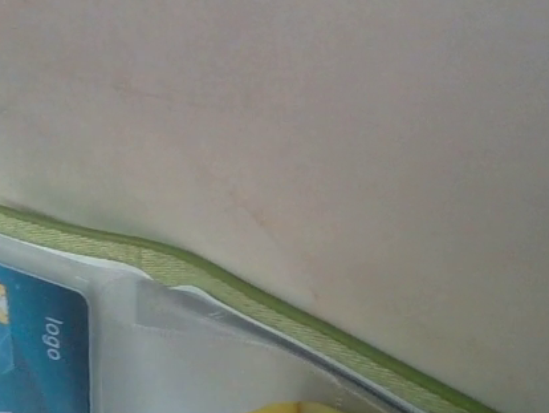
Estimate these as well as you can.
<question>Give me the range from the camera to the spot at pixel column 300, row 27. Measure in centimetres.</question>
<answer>8.3 cm, roughly.</answer>
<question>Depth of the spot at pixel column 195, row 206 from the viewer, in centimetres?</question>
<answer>Around 10.8 cm.</answer>
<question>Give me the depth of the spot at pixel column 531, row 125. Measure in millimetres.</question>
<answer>Roughly 65 mm from the viewpoint.</answer>
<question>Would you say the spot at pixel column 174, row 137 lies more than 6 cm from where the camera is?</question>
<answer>Yes.</answer>
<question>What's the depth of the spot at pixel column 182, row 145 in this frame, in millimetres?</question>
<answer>Roughly 106 mm.</answer>
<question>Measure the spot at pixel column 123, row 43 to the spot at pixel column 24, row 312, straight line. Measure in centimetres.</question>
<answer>It's about 6.4 cm.</answer>
